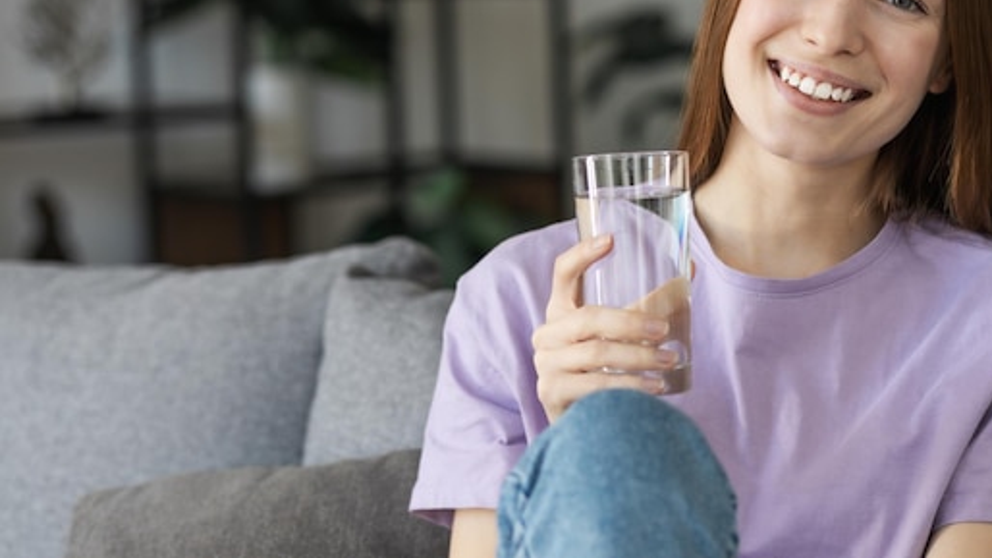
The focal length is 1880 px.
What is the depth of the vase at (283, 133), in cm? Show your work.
Edge pixels: (279, 65), (280, 190)
True span ≈ 29.4 cm
Span in the image = √((280 - 279)² + (190 - 65)²) = 125 px
Distance from the camera = focal length × true span / span in the image = 1880 × 29.4 / 125 = 442.2 cm
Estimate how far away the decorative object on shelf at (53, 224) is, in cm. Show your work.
Edge pixels: (45, 185), (40, 261)
True span ≈ 16.4 cm
Span in the image = √((45 - 40)² + (261 - 185)²) = 76 px
Distance from the camera = focal length × true span / span in the image = 1880 × 16.4 / 76 = 405.7 cm
